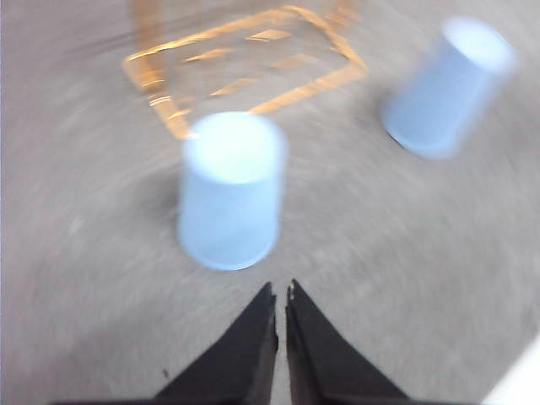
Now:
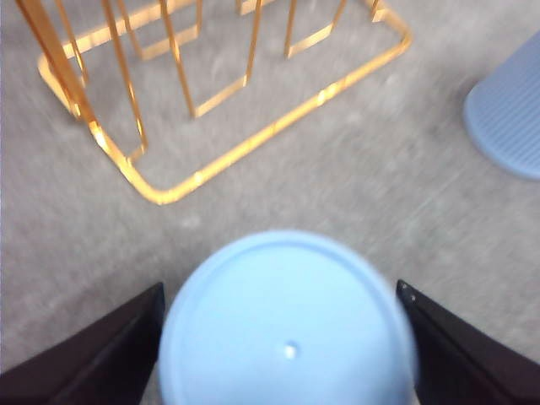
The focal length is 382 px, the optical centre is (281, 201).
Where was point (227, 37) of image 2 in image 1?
[236, 55]
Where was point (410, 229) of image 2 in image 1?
[333, 170]
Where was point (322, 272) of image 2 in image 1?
[253, 130]
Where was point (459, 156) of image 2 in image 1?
[373, 135]
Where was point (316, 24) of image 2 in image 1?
[294, 51]
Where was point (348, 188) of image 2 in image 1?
[299, 145]
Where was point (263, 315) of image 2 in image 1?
[228, 139]
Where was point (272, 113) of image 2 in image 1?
[258, 100]
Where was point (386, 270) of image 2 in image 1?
[314, 189]
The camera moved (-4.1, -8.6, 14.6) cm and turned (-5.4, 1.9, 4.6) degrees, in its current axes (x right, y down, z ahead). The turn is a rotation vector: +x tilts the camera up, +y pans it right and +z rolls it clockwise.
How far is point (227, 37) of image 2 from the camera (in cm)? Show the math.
In image 1: (236, 55)
Lens distortion: small
Without the rotation = (236, 55) rotated by (5.4, -1.9, -4.6) degrees = (207, 16)
Shift in y = 16 − 37 = -21 px
Pixels from centre = 16 − 201 = -185 px
Depth = (focal length × move down − pixels from centre × move ahead) ÷ shift = (382 × (-8.6) − (-185) × 14.6) ÷ (-21) = (-3285.2 − (-2701)) ÷ (-21) = -584.2 ÷ (-21) = 27.8 cm
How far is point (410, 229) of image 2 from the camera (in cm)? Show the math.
In image 1: (333, 170)
Lens distortion: small
Without the rotation = (333, 170) rotated by (5.4, -1.9, -4.6) degrees = (317, 130)
Shift in y = 130 − 229 = -99 px
Pixels from centre = 130 − 201 = -71 px
Depth = (focal length × move down − pixels from centre × move ahead) ÷ shift = (382 × (-8.6) − (-71) × 14.6) ÷ (-99) = (-3285.2 − (-1036.6)) ÷ (-99) = -2248.6 ÷ (-99) = 22.7 cm
